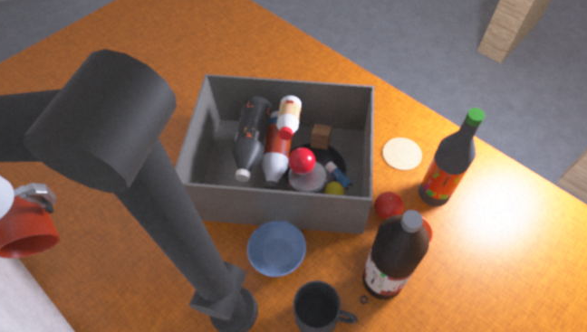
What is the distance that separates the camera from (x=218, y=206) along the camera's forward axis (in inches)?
34.97

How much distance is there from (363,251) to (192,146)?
44.7cm

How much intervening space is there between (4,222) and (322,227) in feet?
1.906

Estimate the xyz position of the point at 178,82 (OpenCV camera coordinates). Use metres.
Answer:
(-0.334, -0.241, 1.199)

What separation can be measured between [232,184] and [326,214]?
0.884 ft

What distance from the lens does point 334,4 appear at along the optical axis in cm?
248.3

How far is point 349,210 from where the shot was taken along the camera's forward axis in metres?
0.831

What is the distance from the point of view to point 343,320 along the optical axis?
2.641 feet

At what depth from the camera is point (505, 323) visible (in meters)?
0.812

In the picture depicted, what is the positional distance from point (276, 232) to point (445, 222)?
392mm

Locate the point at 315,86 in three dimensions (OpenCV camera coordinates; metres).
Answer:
(0.053, -0.188, 0.959)

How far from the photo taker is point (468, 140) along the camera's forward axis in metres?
0.764

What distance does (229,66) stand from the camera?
1227 mm

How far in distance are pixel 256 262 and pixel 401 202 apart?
0.348 meters

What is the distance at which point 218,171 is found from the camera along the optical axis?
1.030 metres

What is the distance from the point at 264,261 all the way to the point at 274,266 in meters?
0.026

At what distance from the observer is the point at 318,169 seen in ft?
2.926

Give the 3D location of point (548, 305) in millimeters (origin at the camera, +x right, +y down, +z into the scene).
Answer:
(532, 291, 826)
